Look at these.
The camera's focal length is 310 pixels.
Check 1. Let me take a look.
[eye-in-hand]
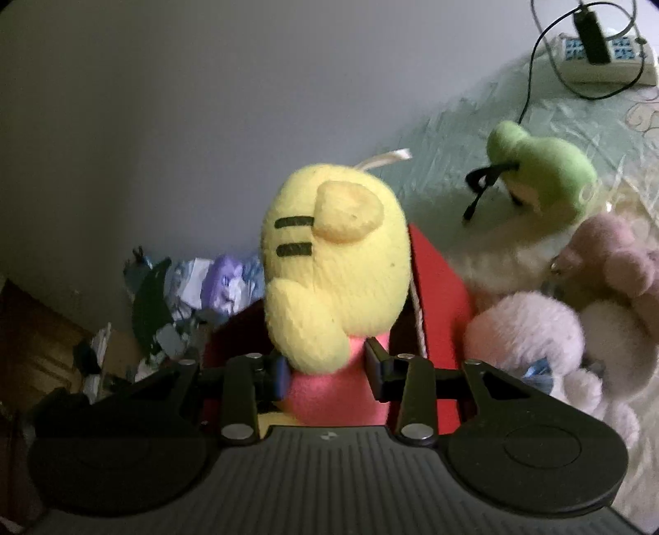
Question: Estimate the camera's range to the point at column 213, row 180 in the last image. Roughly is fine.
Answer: As far as I can tell, the point at column 213, row 180 in the last image is 67 cm from the camera.

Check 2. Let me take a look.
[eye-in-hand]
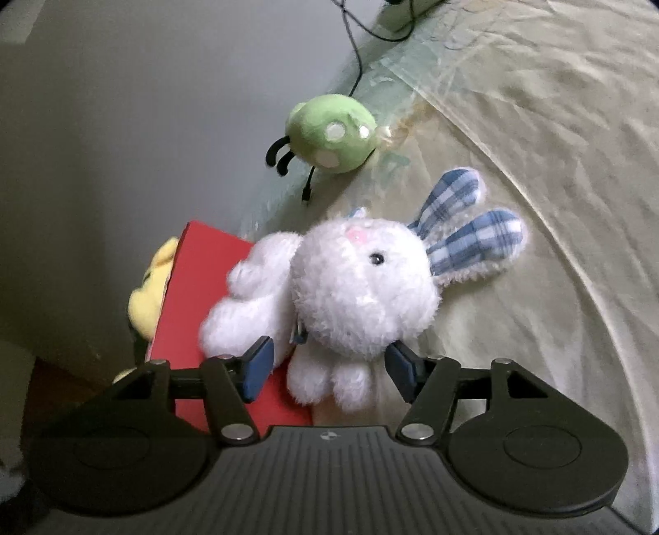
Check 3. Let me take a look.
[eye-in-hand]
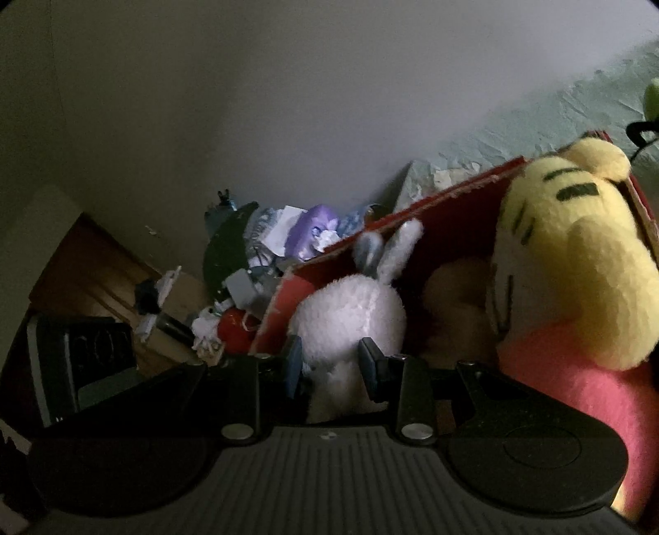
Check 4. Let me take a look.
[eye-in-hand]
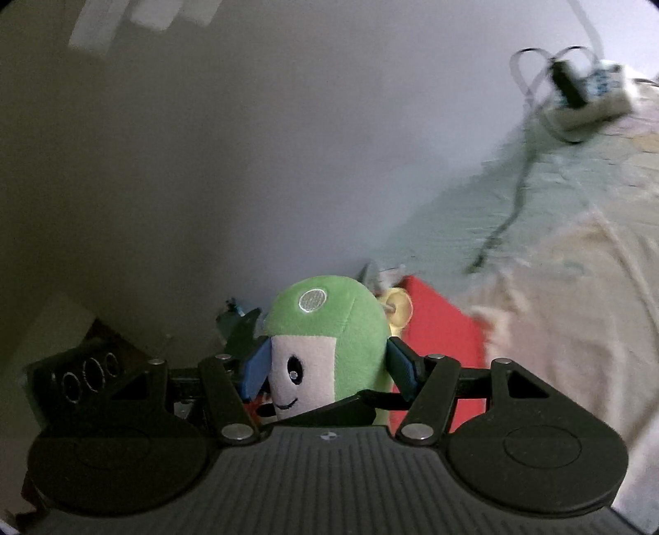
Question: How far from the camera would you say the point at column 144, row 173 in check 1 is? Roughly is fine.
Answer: The camera sees the point at column 144, row 173 in check 1 at a depth of 66 cm.

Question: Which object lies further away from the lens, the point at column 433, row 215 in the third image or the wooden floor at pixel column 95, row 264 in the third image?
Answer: Between the wooden floor at pixel column 95, row 264 in the third image and the point at column 433, row 215 in the third image, the one that lies farther from the camera is the wooden floor at pixel column 95, row 264 in the third image.

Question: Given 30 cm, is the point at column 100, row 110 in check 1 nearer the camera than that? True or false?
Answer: False.

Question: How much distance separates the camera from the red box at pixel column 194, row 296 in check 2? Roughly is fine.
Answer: The red box at pixel column 194, row 296 in check 2 is at a depth of 23 cm.

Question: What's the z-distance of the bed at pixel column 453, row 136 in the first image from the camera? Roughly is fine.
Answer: Measured from the camera, the bed at pixel column 453, row 136 in the first image is 43 cm away.

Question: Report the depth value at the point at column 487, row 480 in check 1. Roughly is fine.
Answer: The depth of the point at column 487, row 480 in check 1 is 4 cm.

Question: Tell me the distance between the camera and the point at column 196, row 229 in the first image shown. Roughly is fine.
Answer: The scene depth at the point at column 196, row 229 in the first image shown is 82 cm.

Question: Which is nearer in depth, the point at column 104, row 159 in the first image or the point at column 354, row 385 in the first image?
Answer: Looking at the point at column 104, row 159 in the first image and the point at column 354, row 385 in the first image, the camera sits closer to the point at column 354, row 385 in the first image.

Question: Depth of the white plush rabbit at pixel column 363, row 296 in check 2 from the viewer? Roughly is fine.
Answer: The white plush rabbit at pixel column 363, row 296 in check 2 lies at roughly 13 cm from the camera.

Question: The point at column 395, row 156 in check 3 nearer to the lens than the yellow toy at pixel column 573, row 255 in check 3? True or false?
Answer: False.

